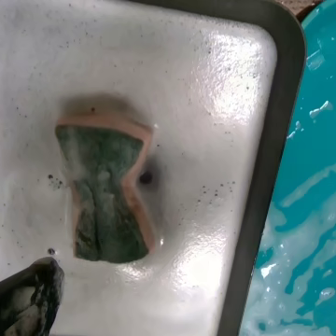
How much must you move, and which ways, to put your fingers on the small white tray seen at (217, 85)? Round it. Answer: Right by 1 centimeter, then up by 4 centimeters, then forward by 12 centimeters
